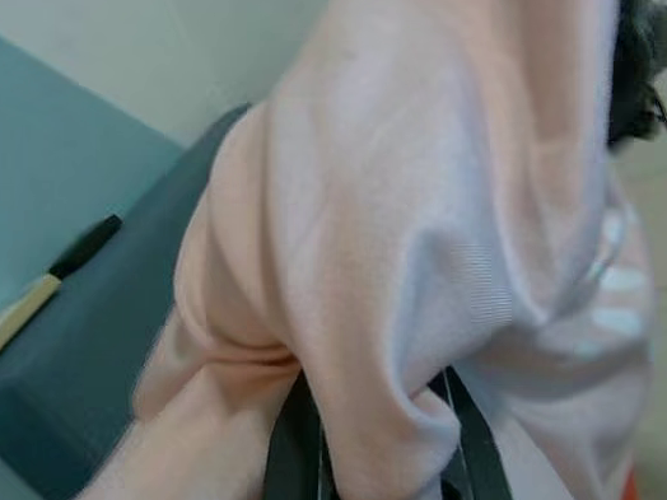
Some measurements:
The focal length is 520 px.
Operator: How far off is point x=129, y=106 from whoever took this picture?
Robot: 89.6 centimetres
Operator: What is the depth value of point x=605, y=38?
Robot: 9.3 centimetres
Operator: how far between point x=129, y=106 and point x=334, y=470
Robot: 94.3 centimetres
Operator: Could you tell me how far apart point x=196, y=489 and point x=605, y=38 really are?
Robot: 10.6 centimetres
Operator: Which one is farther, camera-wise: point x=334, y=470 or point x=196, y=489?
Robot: point x=196, y=489
